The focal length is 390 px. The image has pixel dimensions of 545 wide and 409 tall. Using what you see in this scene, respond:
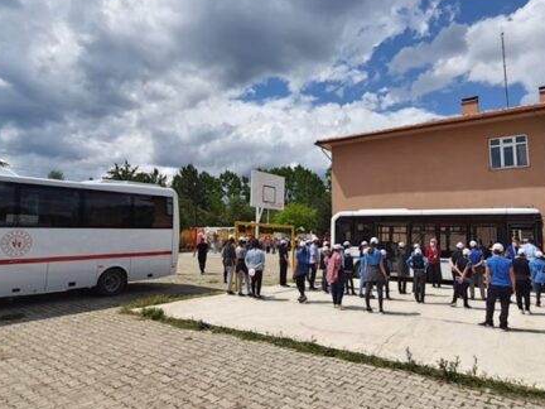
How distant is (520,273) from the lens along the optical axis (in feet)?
29.8

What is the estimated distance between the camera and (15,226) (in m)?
9.24

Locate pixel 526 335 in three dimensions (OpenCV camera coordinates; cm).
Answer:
(465, 238, 708)

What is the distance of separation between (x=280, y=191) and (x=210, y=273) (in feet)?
17.6

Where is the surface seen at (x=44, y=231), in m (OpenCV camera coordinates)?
(-5.58, 0.66, 9.72)

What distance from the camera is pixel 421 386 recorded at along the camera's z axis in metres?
4.67

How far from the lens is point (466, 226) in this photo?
543 inches

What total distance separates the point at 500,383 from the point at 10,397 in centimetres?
566

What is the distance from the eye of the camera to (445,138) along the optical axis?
17.7 meters

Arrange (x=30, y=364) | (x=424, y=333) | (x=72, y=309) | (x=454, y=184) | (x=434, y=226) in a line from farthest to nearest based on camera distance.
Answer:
(x=454, y=184) > (x=434, y=226) > (x=72, y=309) > (x=424, y=333) > (x=30, y=364)

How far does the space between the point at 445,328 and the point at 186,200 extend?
51567 millimetres

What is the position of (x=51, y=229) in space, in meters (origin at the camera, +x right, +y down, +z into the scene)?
(-5.49, 0.61, 9.84)

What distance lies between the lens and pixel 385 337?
6919 mm

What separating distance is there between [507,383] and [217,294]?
835 cm

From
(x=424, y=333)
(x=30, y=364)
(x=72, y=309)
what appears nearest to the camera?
(x=30, y=364)

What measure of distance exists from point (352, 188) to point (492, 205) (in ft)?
21.7

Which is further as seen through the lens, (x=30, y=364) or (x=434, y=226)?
(x=434, y=226)

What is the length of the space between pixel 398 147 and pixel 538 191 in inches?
242

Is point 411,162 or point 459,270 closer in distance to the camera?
point 459,270

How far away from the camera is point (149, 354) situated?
5982mm

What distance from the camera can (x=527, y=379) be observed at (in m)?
4.91

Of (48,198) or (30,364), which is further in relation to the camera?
(48,198)

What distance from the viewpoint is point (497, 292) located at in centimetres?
752
